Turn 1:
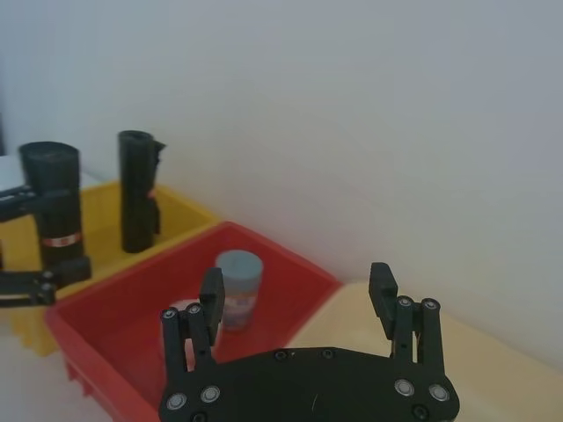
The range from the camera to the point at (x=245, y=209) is 48.4 centimetres.
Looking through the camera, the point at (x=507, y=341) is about 35.2 centimetres away.
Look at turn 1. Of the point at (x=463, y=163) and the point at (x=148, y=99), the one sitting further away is the point at (x=148, y=99).
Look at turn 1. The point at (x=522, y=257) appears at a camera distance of 32.0 centimetres.
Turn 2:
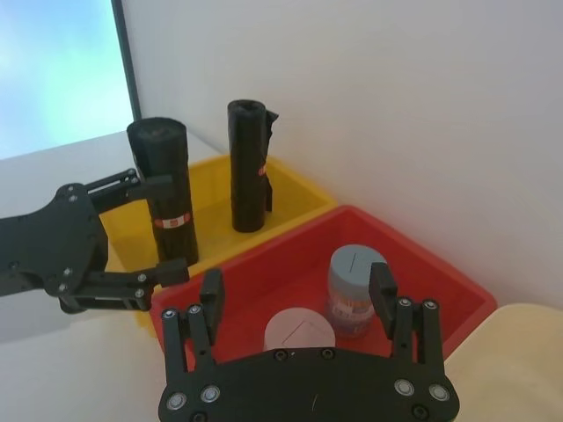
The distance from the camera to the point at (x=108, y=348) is 30.7 centimetres.
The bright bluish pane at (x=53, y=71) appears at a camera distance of 70.4 centimetres.
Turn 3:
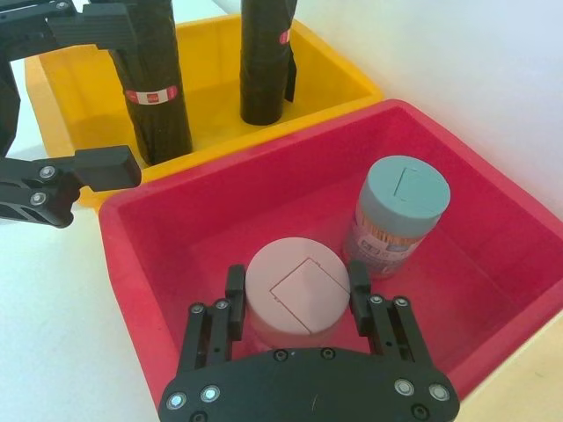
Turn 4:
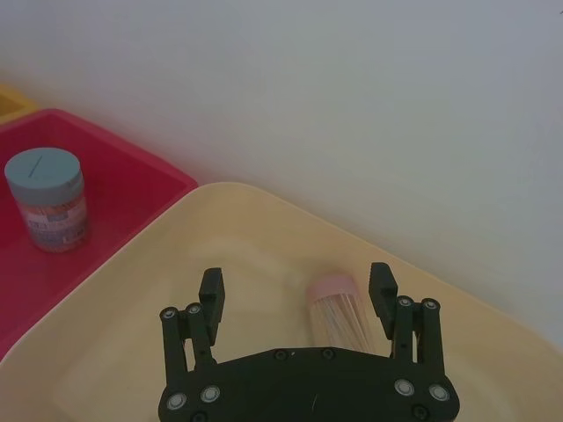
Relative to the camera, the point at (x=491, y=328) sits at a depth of 28.6 centimetres.
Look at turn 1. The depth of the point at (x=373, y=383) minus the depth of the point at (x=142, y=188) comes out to -31.8 centimetres.
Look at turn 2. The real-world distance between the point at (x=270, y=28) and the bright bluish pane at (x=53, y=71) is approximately 53.7 centimetres.
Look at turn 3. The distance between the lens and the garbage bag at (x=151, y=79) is 22.9 centimetres.
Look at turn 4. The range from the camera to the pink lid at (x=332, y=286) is 32.4 centimetres.
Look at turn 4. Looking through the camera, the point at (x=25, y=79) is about 37.6 centimetres away.
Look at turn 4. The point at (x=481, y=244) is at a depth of 27.8 centimetres.
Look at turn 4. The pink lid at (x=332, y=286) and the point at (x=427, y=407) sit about 22.9 centimetres from each other.
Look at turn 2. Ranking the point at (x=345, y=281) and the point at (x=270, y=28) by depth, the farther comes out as the point at (x=270, y=28).
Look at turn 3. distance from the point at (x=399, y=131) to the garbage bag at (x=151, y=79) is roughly 18.6 centimetres
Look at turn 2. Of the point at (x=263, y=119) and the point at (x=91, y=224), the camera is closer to the point at (x=91, y=224).
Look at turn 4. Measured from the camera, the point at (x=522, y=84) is 20.9 centimetres away.
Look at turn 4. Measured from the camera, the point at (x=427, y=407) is 9.6 centimetres away.
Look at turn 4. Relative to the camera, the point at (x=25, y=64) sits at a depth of 36.3 centimetres.
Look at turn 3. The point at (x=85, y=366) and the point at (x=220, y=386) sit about 14.7 centimetres from each other.
